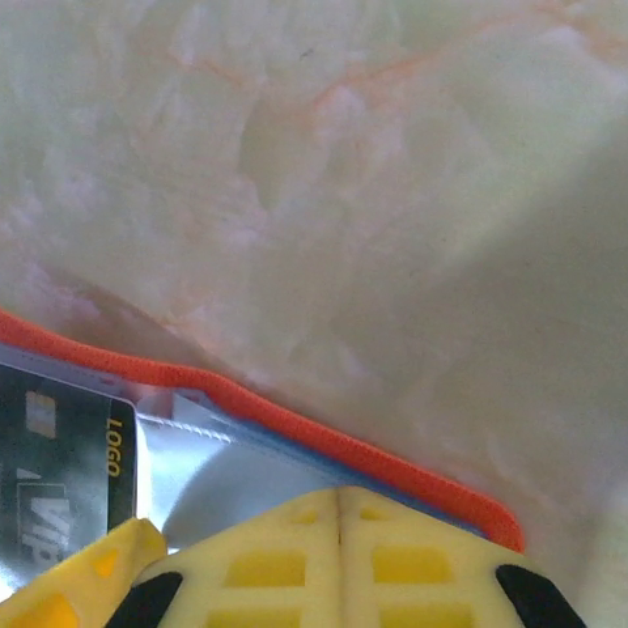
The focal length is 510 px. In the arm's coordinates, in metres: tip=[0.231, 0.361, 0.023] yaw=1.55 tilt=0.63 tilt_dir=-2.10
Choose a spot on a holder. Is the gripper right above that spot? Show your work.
Holder: pixel (339, 438)
Spot straight below the gripper: (365, 491)
Gap right in the image ~ -0.005 m
Gap up in the image ~ 0.011 m
Image right, in the arm's axes = (cos(yaw), sin(yaw)) = (cos(1.55), sin(1.55)) = (0.021, 1.000)
Image up, in the arm's axes = (-sin(yaw), cos(yaw)) = (-1.000, 0.021)
Move = gap right * image right + gap up * image up = -0.005 * (0.021, 1.000) + 0.011 * (-1.000, 0.021) = (-0.011, -0.005) m
New position = tip + move = (0.231, 0.361) + (-0.011, -0.005) = (0.220, 0.356) m
Length of the move = sqrt((-0.011)**2 + (-0.005)**2) = 0.012 m
Lined up (within 0.02 m)? 0.012 < 0.02, so yes
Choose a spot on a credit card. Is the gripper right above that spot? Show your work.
Credit card: pixel (25, 484)
Spot straight below the gripper: (365, 491)
Gap right in the image ~ -0.091 m
Gap up in the image ~ -0.012 m
Image right, in the arm's axes = (cos(yaw), sin(yaw)) = (cos(1.55), sin(1.55)) = (0.021, 1.000)
Image up, in the arm's axes = (-sin(yaw), cos(yaw)) = (-1.000, 0.021)
Move = gap right * image right + gap up * image up = -0.091 * (0.021, 1.000) + (-0.012) * (-1.000, 0.021) = (0.010, -0.091) m
New position = tip + move = (0.231, 0.361) + (0.010, -0.091) = (0.241, 0.270) m
Length of the move = sqrt(0.010**2 + (-0.091)**2) = 0.092 m
Lined up (within 0.02 m)? 0.092 >= 0.02, so no
